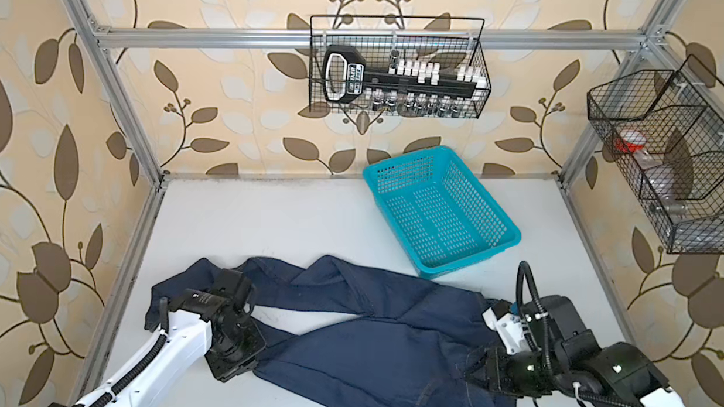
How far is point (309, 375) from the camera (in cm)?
84.3
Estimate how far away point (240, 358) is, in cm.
73.4
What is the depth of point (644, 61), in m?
0.94
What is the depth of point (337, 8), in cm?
90.3
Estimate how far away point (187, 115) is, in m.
1.11
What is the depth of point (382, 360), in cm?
85.8
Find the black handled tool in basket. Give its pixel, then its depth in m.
(344, 68), 0.842 m
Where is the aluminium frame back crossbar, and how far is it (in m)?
(105, 40), 0.931 m
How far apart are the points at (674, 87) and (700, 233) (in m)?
0.35
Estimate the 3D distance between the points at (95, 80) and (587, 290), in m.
1.24
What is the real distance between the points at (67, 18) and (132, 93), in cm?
21.3
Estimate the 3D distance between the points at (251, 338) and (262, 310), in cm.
21.3
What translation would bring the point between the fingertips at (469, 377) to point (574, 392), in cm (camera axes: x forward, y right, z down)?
-20.7, 6.5, -5.7
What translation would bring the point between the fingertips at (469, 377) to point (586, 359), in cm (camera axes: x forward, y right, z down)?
-20.6, 8.1, -9.8
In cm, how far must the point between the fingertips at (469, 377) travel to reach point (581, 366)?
24.3
